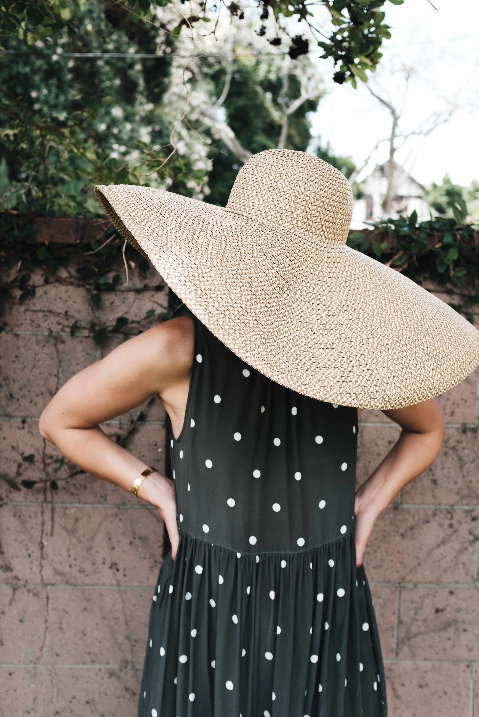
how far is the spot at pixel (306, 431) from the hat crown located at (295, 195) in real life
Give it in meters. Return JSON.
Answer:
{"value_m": 0.364}
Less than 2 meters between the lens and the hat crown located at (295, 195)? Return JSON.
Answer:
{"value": true}
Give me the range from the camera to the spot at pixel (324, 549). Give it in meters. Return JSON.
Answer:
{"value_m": 0.967}
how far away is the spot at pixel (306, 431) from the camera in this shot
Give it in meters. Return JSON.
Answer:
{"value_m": 0.942}
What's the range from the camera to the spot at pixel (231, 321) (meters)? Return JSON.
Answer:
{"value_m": 0.737}
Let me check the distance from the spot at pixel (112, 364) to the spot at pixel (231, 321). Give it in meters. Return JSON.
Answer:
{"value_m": 0.246}
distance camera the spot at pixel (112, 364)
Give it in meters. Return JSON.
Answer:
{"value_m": 0.894}
